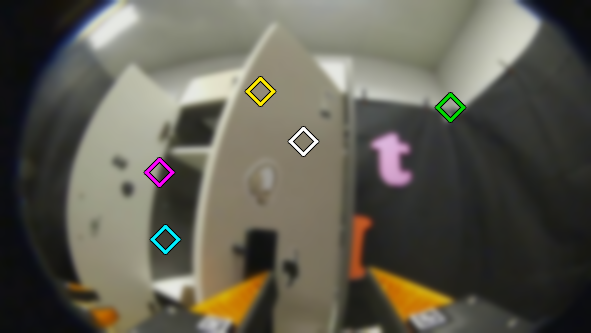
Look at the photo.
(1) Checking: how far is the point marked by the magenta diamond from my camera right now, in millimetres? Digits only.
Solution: 449
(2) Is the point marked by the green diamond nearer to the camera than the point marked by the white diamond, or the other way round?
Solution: point marked by the white diamond
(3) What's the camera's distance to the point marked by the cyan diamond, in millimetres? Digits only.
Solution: 457
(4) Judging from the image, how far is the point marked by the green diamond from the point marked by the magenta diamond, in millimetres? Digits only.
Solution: 1281
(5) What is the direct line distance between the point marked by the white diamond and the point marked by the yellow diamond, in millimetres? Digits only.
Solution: 92
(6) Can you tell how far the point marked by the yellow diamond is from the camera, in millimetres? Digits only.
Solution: 200
